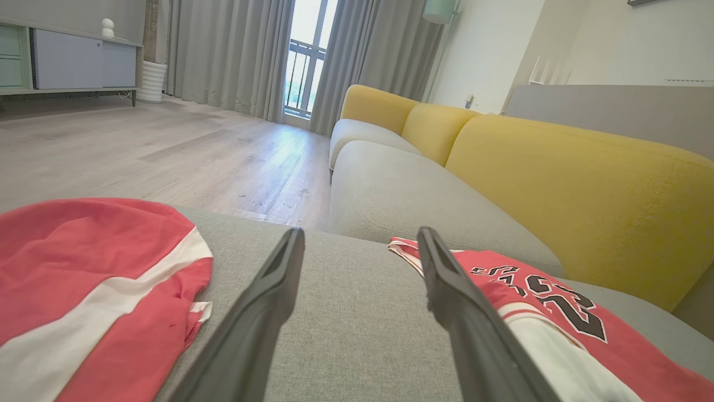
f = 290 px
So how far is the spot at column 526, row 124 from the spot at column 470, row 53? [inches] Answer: 65.2
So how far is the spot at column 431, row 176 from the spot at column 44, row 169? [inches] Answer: 59.4
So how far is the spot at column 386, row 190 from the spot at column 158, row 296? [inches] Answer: 24.7
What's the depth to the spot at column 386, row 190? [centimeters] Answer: 78.4
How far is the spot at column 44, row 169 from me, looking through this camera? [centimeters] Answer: 109.2
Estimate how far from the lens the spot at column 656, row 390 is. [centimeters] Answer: 25.8
